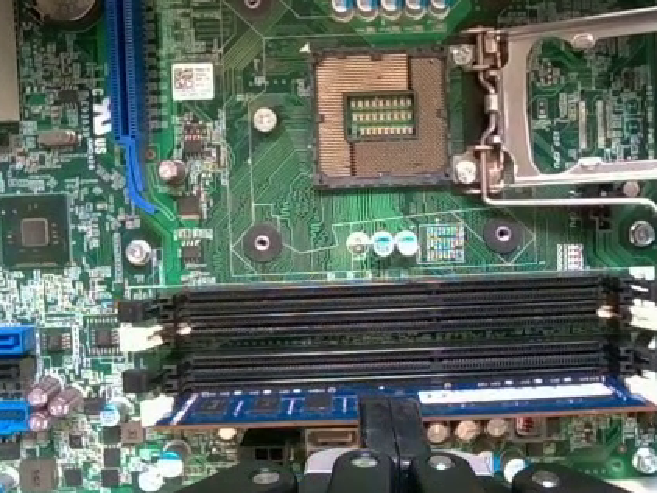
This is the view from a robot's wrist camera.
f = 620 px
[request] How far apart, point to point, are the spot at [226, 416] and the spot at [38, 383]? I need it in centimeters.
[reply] 6 cm
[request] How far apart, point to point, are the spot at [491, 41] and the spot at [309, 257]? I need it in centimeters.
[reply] 9 cm
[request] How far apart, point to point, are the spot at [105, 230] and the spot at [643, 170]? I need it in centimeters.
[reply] 16 cm
